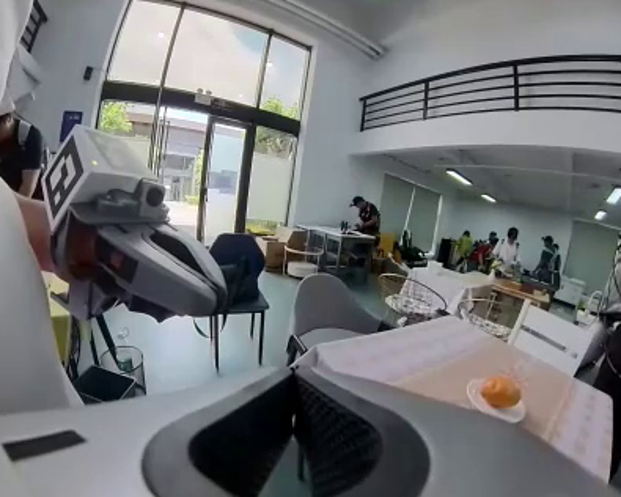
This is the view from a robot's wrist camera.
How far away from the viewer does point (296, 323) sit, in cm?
95.1cm.

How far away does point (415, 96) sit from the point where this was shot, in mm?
3724mm.

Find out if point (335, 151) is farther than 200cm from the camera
Yes.

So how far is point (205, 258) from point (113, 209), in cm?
8.9cm.

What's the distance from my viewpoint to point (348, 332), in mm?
1126mm.

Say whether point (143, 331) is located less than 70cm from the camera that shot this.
No.

